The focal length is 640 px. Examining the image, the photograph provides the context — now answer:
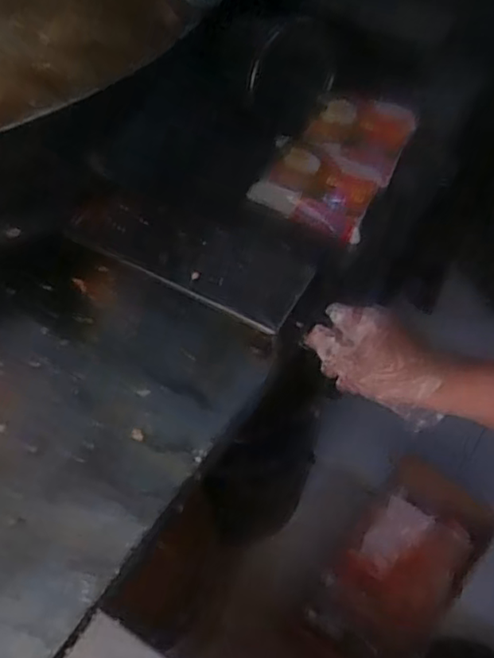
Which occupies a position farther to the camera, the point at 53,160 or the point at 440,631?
the point at 440,631

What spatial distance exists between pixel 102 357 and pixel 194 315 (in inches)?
4.22

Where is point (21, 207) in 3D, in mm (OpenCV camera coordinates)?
(-231, -125, 655)

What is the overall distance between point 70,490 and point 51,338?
0.181m

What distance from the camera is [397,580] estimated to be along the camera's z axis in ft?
4.098

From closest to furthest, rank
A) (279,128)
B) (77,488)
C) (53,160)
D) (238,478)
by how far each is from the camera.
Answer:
(77,488) < (53,160) < (279,128) < (238,478)

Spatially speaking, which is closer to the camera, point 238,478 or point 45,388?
point 45,388

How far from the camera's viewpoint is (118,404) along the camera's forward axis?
62.3 centimetres

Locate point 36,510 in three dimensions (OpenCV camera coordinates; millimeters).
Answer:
(-184, 160, 557)

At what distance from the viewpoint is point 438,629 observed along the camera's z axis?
4.037 ft

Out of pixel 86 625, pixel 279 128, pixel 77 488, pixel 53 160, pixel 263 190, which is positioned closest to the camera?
pixel 86 625

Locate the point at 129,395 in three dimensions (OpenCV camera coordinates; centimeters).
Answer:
(-11.7, 6.6, 63.0)

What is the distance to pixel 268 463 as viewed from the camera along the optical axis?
1.098 meters

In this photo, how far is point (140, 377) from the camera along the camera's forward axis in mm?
639

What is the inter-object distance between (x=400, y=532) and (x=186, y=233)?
0.883 metres

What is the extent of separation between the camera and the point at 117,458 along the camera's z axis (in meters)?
0.587

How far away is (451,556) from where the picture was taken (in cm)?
125.1

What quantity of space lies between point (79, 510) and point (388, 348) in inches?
12.18

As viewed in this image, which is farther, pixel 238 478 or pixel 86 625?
pixel 238 478

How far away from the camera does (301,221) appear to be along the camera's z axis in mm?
749

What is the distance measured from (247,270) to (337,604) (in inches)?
33.41

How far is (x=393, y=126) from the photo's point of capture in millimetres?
807

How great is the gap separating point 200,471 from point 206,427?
0.043m
